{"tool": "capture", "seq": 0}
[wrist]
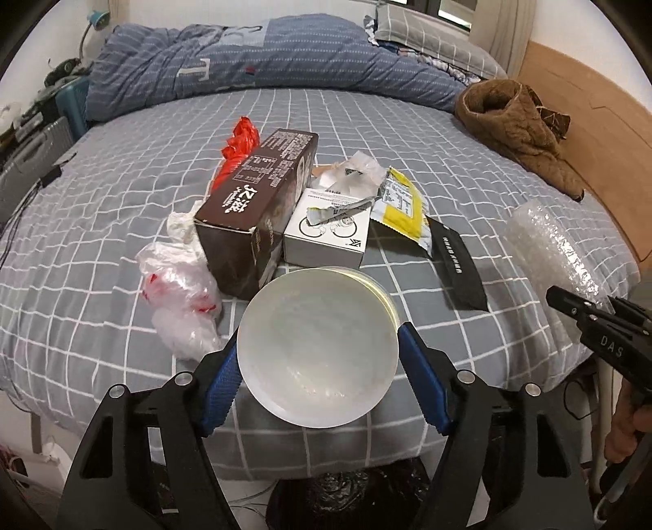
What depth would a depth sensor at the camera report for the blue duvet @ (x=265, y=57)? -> 57.6 centimetres.
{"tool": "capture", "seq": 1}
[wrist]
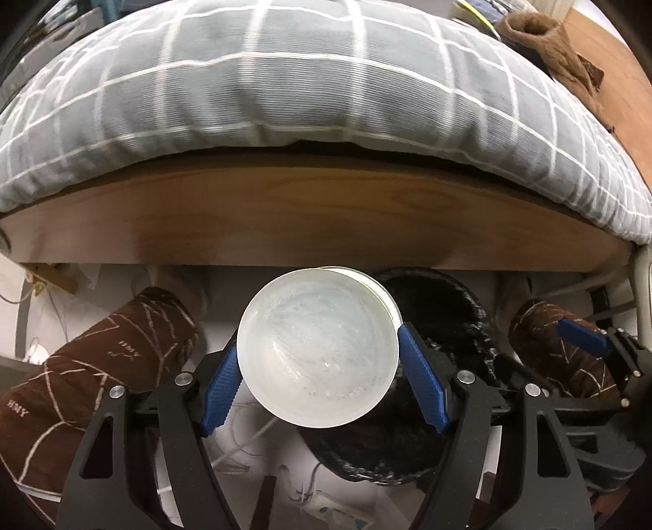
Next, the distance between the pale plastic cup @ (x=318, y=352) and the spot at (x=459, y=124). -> 12.9 centimetres.
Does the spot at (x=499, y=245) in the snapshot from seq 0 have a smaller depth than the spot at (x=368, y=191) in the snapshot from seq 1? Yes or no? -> No.
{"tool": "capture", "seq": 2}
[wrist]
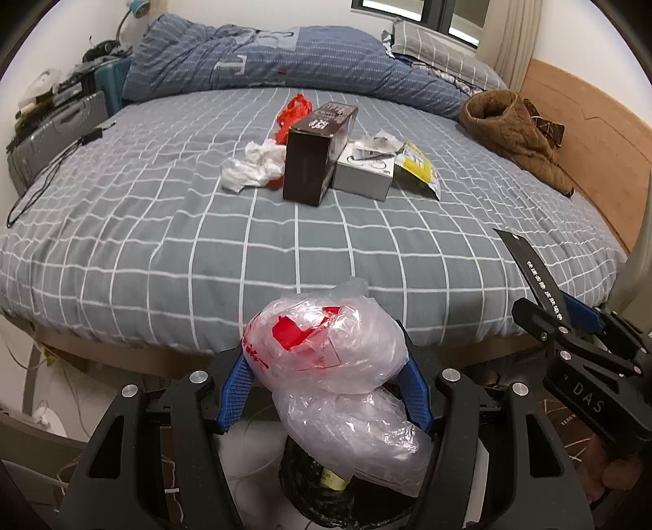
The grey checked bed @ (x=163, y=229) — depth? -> 22.1 centimetres.
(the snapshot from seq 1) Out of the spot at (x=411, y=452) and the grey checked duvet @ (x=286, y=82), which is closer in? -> The grey checked duvet @ (x=286, y=82).
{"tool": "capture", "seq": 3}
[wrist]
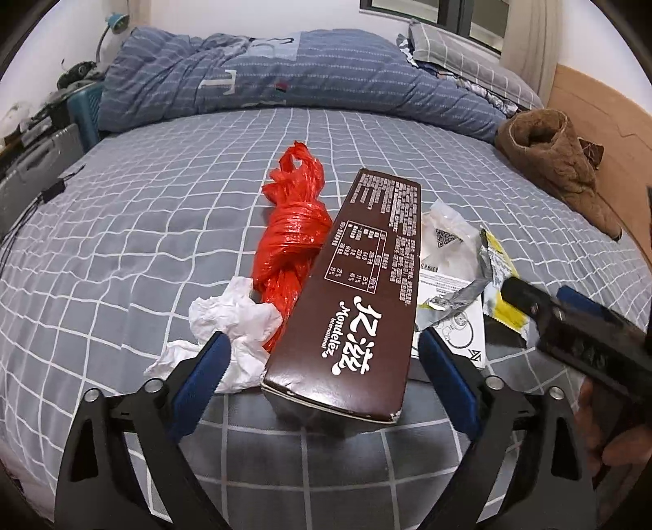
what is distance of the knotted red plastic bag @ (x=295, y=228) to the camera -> 17.0 centimetres.
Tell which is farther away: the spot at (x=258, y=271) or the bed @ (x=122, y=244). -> The bed @ (x=122, y=244).
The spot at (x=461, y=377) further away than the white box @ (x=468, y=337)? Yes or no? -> No.
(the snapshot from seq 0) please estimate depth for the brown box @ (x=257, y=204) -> 15.3 centimetres.
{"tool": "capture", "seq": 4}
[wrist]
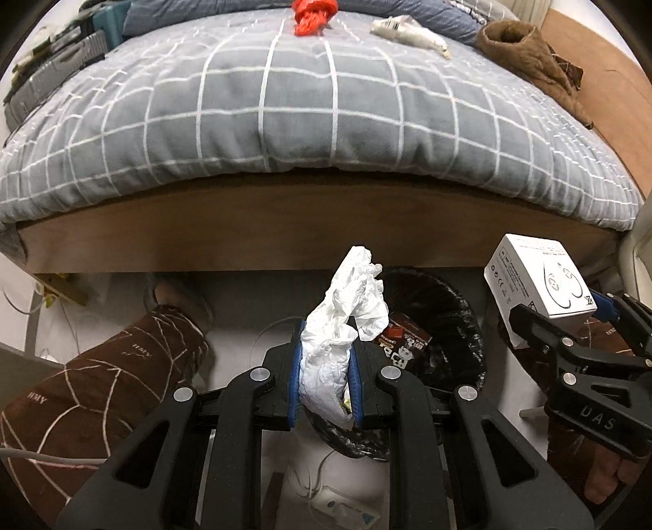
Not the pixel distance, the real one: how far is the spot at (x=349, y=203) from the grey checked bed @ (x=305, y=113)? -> 10.9 centimetres.
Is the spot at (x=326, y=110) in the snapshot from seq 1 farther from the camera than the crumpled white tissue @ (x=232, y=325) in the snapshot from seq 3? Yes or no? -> No.
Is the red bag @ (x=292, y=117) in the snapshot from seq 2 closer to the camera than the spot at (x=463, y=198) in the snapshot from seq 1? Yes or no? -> No.
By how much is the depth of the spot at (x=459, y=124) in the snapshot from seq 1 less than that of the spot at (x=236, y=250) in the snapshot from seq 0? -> 5.7 centimetres.
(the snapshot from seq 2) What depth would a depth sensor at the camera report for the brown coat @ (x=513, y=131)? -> 54.0 centimetres.
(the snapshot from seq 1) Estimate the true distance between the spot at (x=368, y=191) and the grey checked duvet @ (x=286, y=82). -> 10.6 centimetres.
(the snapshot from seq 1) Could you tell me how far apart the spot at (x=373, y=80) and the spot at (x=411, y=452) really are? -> 37.8 centimetres.
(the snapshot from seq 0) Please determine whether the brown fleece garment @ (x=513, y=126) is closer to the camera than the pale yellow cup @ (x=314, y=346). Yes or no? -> No.
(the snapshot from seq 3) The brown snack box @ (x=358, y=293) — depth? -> 9.2 centimetres.
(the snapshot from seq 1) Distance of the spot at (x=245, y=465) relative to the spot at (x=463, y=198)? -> 60.9 centimetres.
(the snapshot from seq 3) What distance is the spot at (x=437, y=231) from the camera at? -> 20.8 centimetres.
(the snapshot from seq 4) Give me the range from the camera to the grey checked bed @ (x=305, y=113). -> 14.2 centimetres.
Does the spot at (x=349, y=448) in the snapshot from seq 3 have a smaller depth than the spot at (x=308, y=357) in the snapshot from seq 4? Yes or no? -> No.
